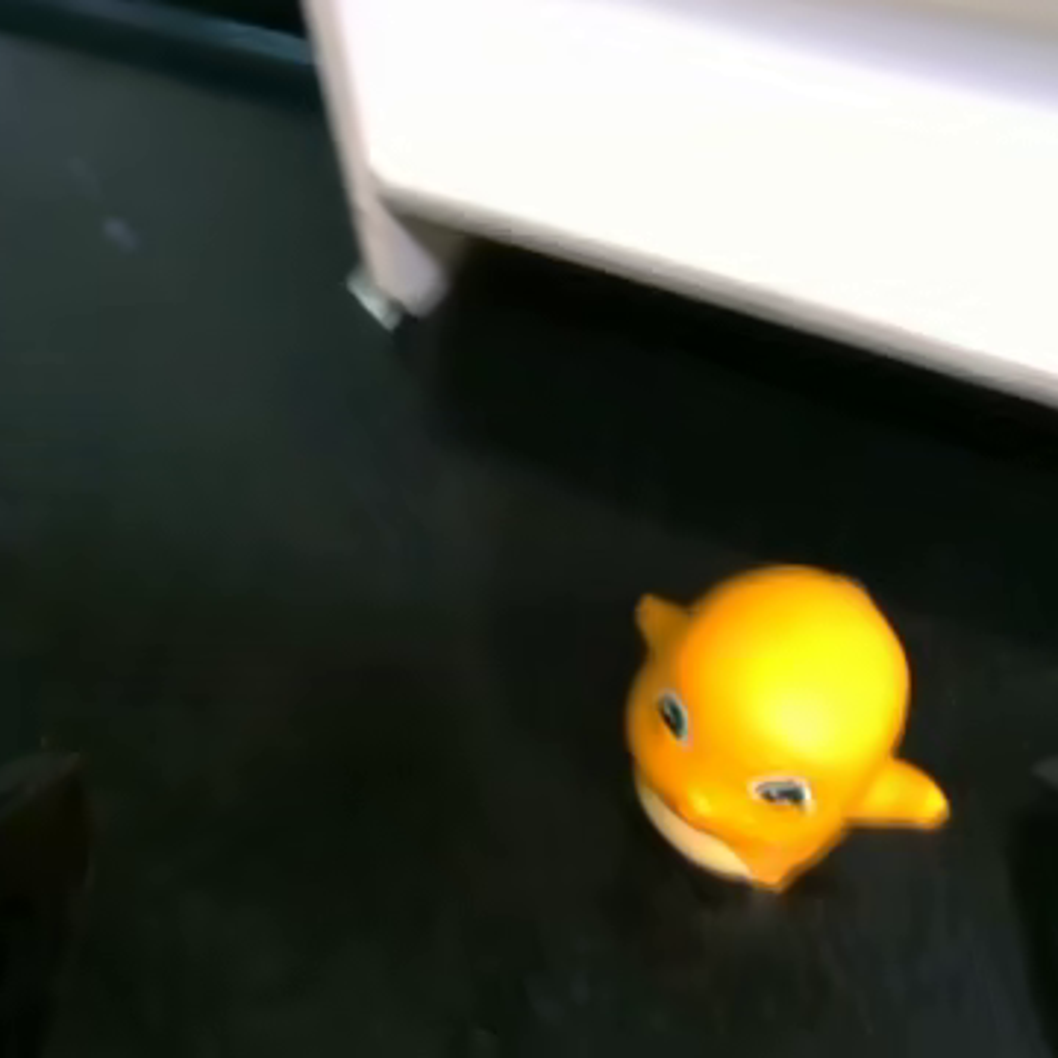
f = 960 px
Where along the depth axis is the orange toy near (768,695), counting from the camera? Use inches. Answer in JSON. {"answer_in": 8.0}
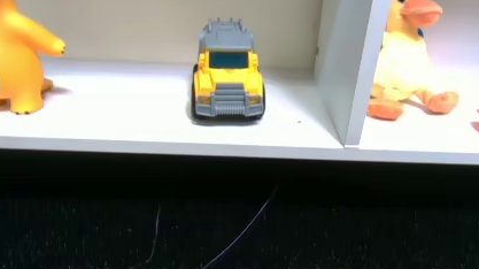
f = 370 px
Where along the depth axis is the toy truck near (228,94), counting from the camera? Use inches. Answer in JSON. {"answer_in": 11.7}
